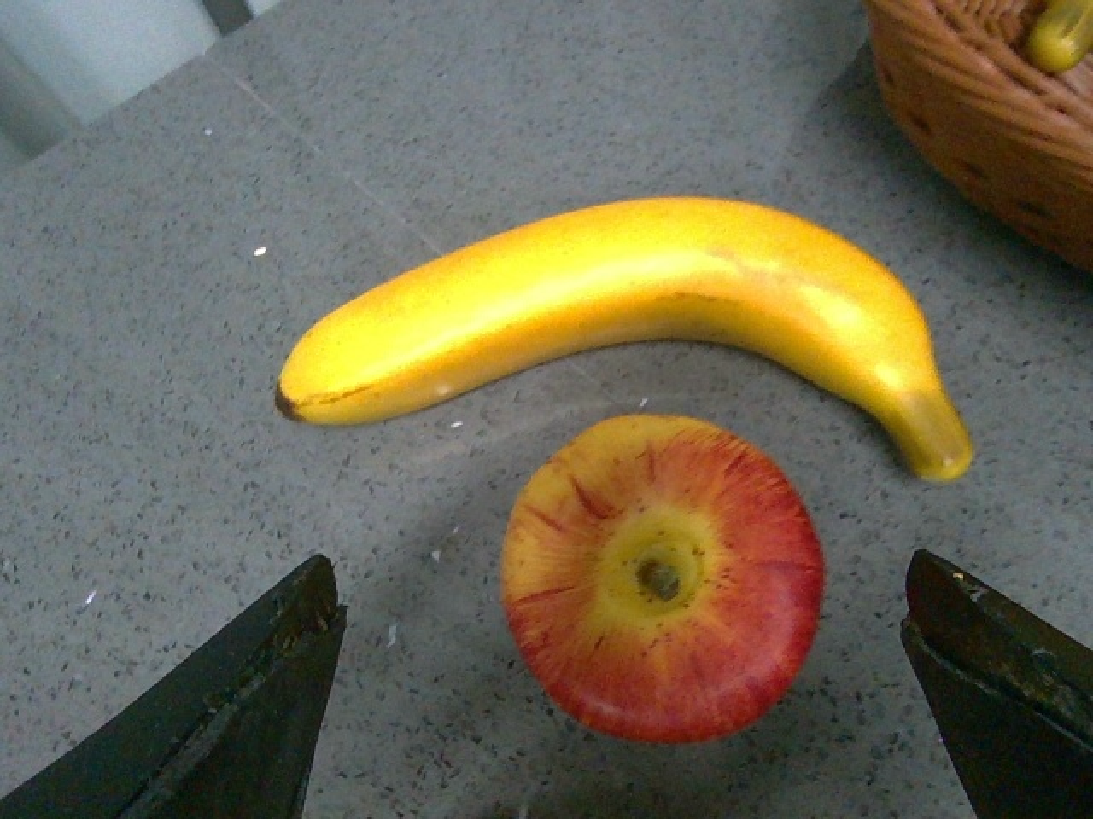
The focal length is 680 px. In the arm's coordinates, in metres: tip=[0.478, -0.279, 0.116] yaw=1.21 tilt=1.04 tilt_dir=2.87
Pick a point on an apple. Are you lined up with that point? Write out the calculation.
Apple: at (661, 558)
Where the gripper would land if it went straight down: (612, 612)
Error right in the picture ≈ 0.010 m
Error up in the picture ≈ 0.010 m
Picture right, in the arm's axes = (cos(yaw), sin(yaw)) = (cos(1.21), sin(1.21)) = (0.353, 0.936)
Picture up, in the arm's axes = (-sin(yaw), cos(yaw)) = (-0.936, 0.353)
Move = error right × picture right + error up × picture up = 0.010 × (0.353, 0.936) + 0.010 × (-0.936, 0.353) = (-0.006, 0.013) m
Goal = tip + move = (0.478, -0.279) + (-0.006, 0.013) = (0.472, -0.266) m
Length of the move = √((-0.006)² + 0.013²) = 0.014 m
Lined up (within 0.02 m)? 0.014 < 0.02, so yes
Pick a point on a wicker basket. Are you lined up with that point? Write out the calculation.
Wicker basket: at (1003, 127)
Where the gripper would land if it went straight down: (612, 612)
Error right in the picture ≈ 0.101 m
Error up in the picture ≈ 0.116 m
Picture right, in the arm's axes = (cos(yaw), sin(yaw)) = (cos(1.21), sin(1.21)) = (0.353, 0.936)
Picture up, in the arm's axes = (-sin(yaw), cos(yaw)) = (-0.936, 0.353)
Move = error right × picture right + error up × picture up = 0.101 × (0.353, 0.936) + 0.116 × (-0.936, 0.353) = (-0.073, 0.135) m
Goal = tip + move = (0.478, -0.279) + (-0.073, 0.135) = (0.405, -0.144) m
Length of the move = √((-0.073)² + 0.135²) = 0.153 m
Lined up (within 0.02 m)? 0.153 ≥ 0.02, so no
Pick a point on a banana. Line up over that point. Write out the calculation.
Banana: at (742, 273)
Where the gripper would land if it went straight down: (612, 612)
Error right in the picture ≈ 0.037 m
Error up in the picture ≈ 0.093 m
Picture right, in the arm's axes = (cos(yaw), sin(yaw)) = (cos(1.21), sin(1.21)) = (0.353, 0.936)
Picture up, in the arm's axes = (-sin(yaw), cos(yaw)) = (-0.936, 0.353)
Move = error right × picture right + error up × picture up = 0.037 × (0.353, 0.936) + 0.093 × (-0.936, 0.353) = (-0.074, 0.067) m
Goal = tip + move = (0.478, -0.279) + (-0.074, 0.067) = (0.404, -0.212) m
Length of the move = √((-0.074)² + 0.067²) = 0.100 m
Already lined up (within 0.02 m)? 0.100 ≥ 0.02, so no
